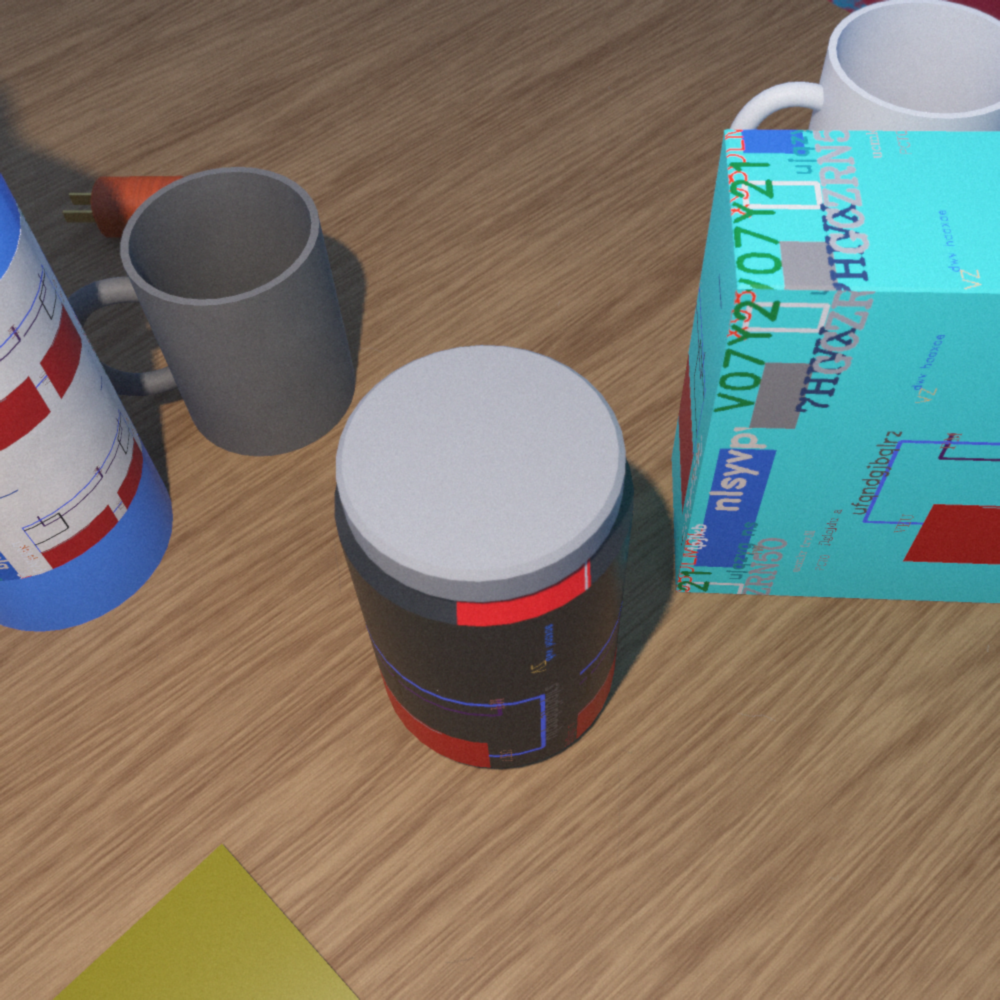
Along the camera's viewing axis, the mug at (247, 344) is 40 cm out.
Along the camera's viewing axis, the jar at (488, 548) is 28 cm out.
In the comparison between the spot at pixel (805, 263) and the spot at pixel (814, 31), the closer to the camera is the spot at pixel (805, 263).
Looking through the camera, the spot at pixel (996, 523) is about 36 cm away.
